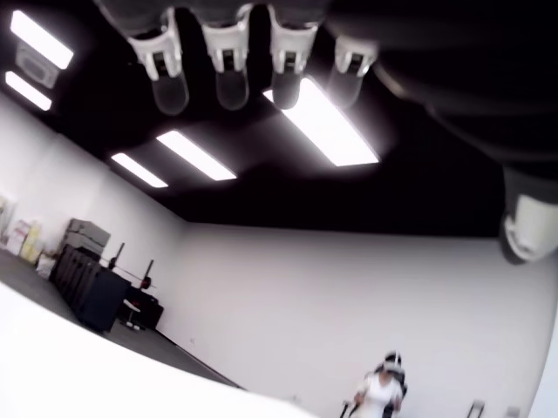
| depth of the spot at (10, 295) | 16.8 inches |
